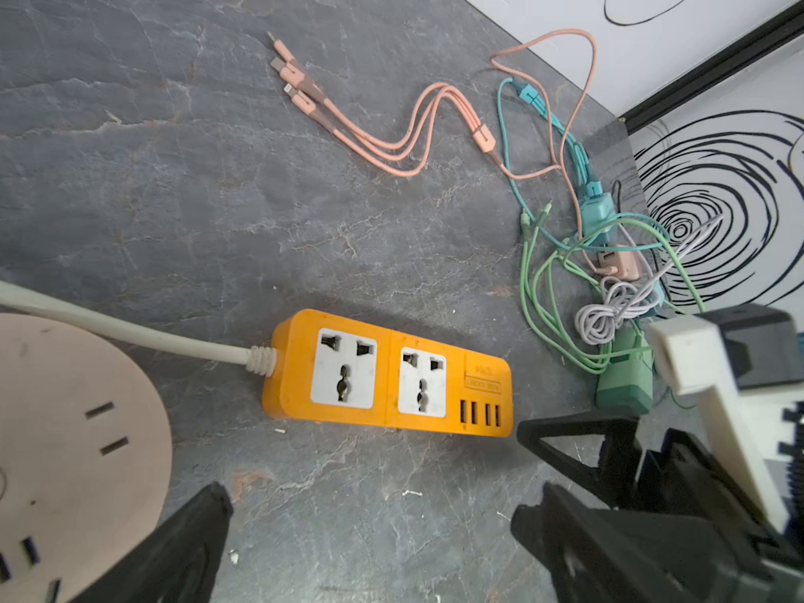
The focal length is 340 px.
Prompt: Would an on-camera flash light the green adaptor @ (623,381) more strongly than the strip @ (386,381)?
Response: no

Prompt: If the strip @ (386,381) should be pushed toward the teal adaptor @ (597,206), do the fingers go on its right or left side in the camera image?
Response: left

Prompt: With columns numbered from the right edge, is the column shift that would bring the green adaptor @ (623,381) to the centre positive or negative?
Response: positive

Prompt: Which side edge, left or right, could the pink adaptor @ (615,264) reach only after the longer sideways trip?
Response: left

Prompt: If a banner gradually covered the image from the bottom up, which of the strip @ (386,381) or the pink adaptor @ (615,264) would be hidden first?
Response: the strip

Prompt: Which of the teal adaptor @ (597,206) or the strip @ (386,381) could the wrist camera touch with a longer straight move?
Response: the teal adaptor

